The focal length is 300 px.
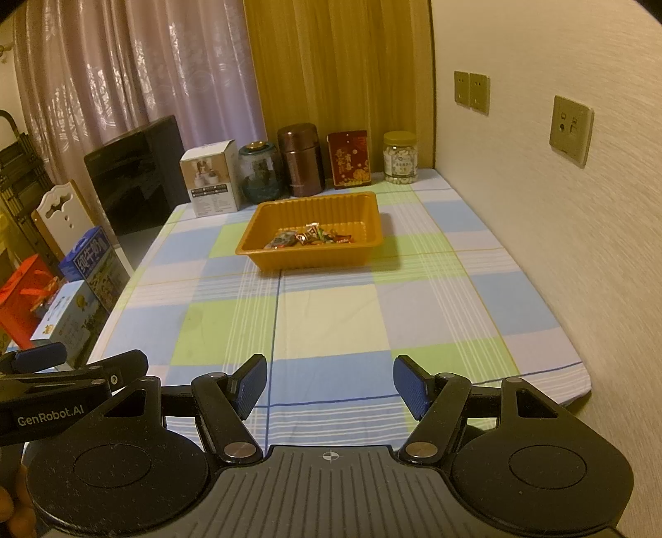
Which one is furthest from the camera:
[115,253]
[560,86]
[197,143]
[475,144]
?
[197,143]

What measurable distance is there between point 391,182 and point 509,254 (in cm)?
41.9

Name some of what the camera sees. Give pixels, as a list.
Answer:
- snacks [310,238]

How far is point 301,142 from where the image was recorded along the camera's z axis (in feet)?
2.449

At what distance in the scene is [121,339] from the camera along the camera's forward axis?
49.2 centimetres

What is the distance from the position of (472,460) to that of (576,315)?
47.1cm

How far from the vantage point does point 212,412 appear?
0.231 ft

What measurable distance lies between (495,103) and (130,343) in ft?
2.783

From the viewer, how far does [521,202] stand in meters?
0.489

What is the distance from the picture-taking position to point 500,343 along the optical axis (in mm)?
406

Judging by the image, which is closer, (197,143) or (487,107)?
(487,107)

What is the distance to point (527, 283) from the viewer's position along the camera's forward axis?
1.604 ft

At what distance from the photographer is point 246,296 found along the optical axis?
55.5 centimetres

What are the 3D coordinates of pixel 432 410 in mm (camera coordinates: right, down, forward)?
(26, 32, 71)

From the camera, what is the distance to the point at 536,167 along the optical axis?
0.415 metres

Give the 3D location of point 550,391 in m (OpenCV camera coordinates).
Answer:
(0.301, 0.144, 0.328)

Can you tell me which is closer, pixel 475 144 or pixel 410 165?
pixel 475 144

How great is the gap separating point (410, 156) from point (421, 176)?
10.4cm
